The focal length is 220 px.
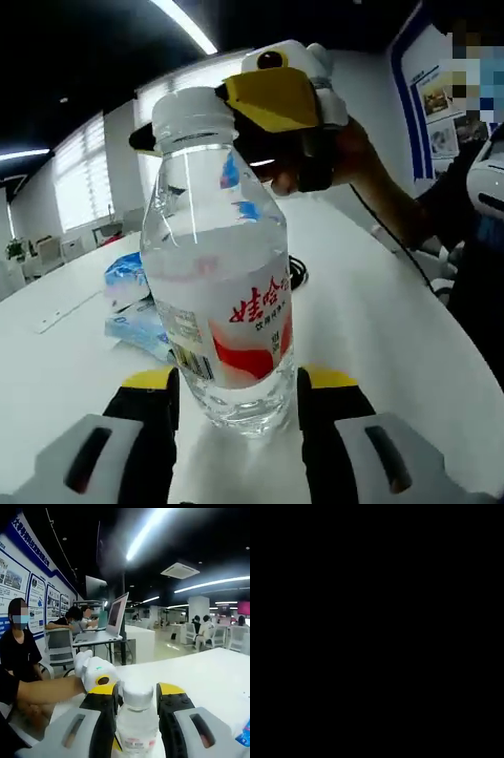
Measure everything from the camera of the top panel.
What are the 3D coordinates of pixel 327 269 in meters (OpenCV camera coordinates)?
(0.121, 0.026, 0.339)

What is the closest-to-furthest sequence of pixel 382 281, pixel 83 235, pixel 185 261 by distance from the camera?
pixel 185 261, pixel 382 281, pixel 83 235

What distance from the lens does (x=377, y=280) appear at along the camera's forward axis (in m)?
0.274

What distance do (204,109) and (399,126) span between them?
2.778 meters

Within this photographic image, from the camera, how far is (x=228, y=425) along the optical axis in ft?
0.301

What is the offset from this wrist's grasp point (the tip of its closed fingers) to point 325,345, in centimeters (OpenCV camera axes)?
(7.2, 2.4, 5.7)

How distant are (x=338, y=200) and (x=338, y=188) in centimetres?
12.4

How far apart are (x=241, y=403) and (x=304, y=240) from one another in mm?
466

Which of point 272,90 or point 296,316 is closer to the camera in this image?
point 272,90

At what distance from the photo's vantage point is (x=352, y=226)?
0.597 meters

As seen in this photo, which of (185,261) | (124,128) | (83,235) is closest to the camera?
(185,261)

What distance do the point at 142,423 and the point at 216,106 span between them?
11.5cm

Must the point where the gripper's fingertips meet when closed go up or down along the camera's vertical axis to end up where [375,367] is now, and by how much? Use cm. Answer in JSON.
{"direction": "down", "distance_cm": 3.1}

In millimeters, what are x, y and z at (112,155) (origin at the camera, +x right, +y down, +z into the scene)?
(-2053, -1466, 2612)

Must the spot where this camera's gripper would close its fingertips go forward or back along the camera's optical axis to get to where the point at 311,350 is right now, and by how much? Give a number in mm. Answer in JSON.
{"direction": "forward", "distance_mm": 55}

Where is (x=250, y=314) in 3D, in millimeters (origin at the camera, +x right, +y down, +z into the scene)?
(0, 20, 71)

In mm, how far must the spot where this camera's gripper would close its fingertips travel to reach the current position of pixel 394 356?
132

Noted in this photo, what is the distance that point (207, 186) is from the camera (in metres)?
0.069

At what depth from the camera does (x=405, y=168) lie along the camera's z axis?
1.956m

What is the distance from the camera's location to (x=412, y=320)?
0.589 ft

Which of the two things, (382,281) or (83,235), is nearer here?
(382,281)

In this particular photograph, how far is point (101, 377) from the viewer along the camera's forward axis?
0.154m

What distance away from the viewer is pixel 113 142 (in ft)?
8.354

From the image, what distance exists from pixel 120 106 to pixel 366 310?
12.156ft

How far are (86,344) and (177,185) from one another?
264 mm

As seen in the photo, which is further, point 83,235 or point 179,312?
point 83,235

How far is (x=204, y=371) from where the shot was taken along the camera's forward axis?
0.255 ft
